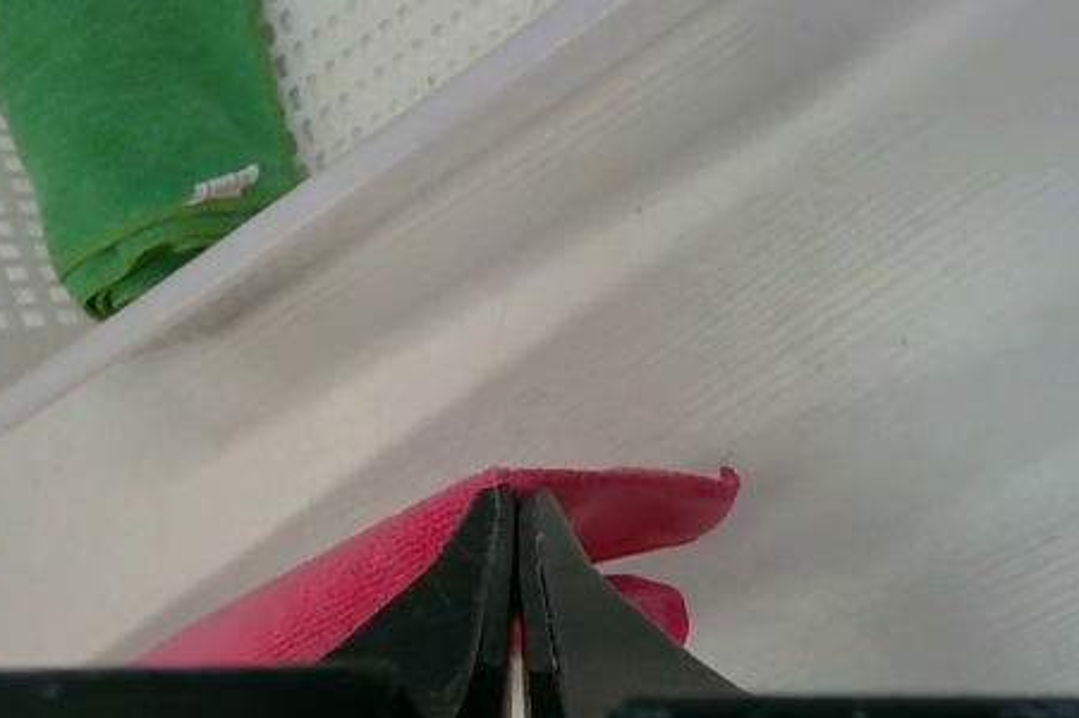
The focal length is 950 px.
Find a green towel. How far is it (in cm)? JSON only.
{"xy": [116, 1], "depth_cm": 34.8}
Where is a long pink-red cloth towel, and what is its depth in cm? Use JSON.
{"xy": [297, 616], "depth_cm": 18.4}
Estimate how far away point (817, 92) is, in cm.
30.3
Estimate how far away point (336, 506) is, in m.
0.378
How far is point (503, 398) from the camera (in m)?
0.348
